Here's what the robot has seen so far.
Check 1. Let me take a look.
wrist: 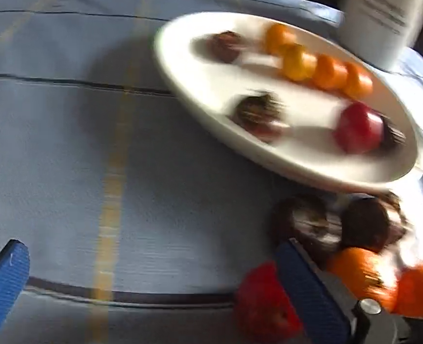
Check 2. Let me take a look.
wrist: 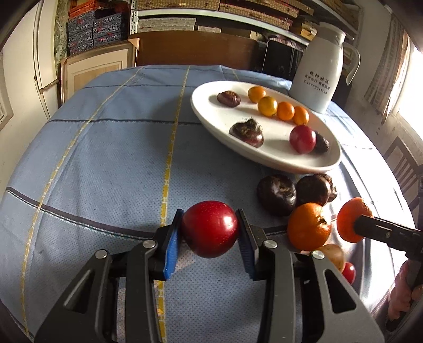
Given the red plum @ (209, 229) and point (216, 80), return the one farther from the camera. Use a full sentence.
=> Between point (216, 80) and the red plum @ (209, 229), the one that lies farther from the camera is point (216, 80).
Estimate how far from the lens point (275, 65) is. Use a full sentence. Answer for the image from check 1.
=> The camera sees point (275, 65) at a depth of 12 inches.
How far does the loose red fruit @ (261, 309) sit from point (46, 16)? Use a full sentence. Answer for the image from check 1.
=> distance from point (46, 16) to the loose red fruit @ (261, 309) is roughly 15 inches
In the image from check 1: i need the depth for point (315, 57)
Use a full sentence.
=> From where the picture was taken, point (315, 57) is about 11 inches away.
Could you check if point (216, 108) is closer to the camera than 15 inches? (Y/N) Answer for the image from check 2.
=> Y
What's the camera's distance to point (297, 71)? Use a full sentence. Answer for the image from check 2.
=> Point (297, 71) lies at roughly 15 inches from the camera.
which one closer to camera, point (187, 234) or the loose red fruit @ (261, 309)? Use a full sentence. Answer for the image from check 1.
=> Out of point (187, 234) and the loose red fruit @ (261, 309), closest to the camera is the loose red fruit @ (261, 309).
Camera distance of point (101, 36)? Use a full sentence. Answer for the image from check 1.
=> The camera sees point (101, 36) at a depth of 11 inches.
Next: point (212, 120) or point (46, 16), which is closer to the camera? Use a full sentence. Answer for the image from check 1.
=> Of point (46, 16) and point (212, 120), the one nearer the lens is point (212, 120).
